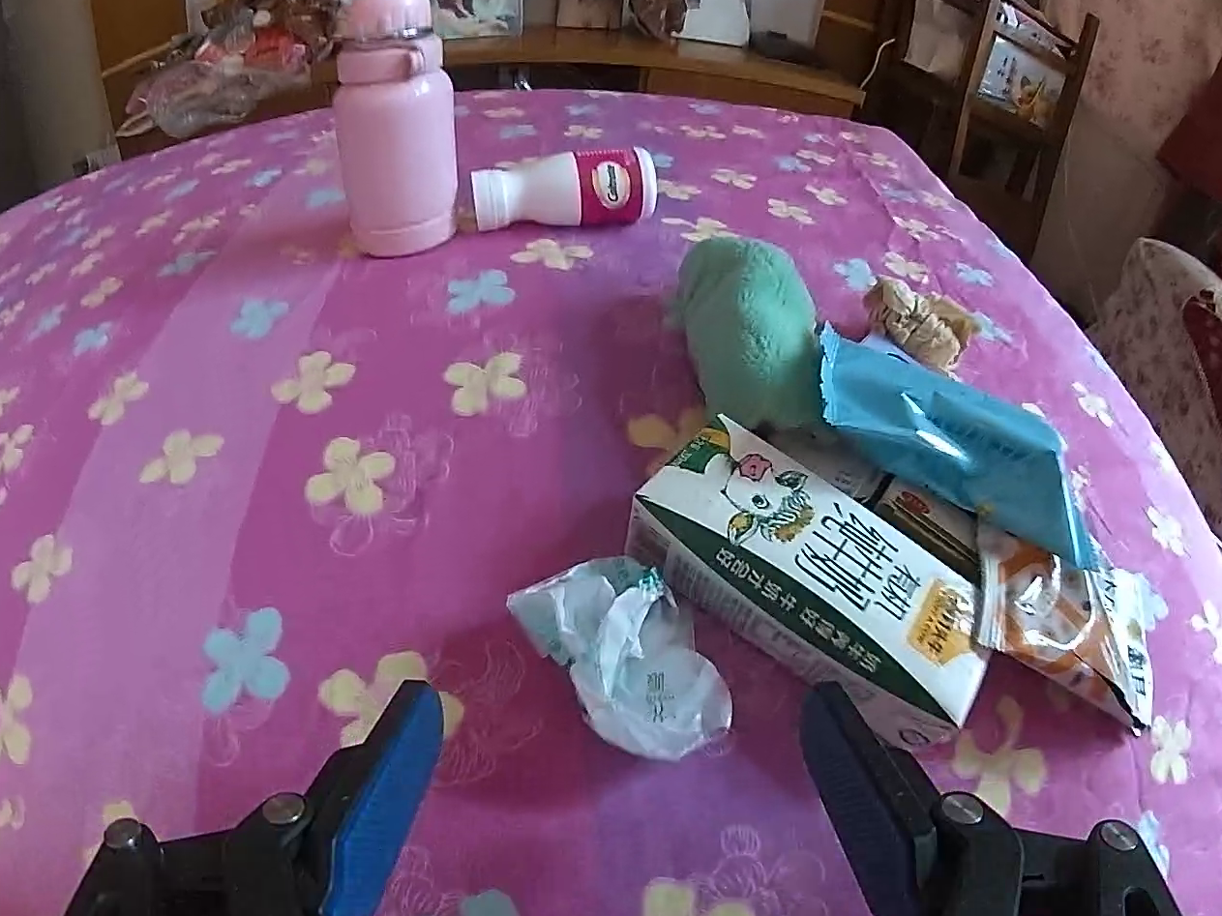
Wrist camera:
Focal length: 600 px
<question>Which way, left or right, is the wrong direction to pan the camera to centre the worktop at (134, 472)?</question>
<answer>right</answer>
<question>Going left to right through the image, is the crumpled wrapper at (631, 656) the first of the worktop at (134, 472) and the crumpled wrapper at (631, 656) you would count?</question>
<answer>no</answer>
<question>Hooking the milk carton at (812, 582) and towing it rightward across the picture would take it which way, toward the centre or away from the centre?</question>
<answer>away from the centre</answer>
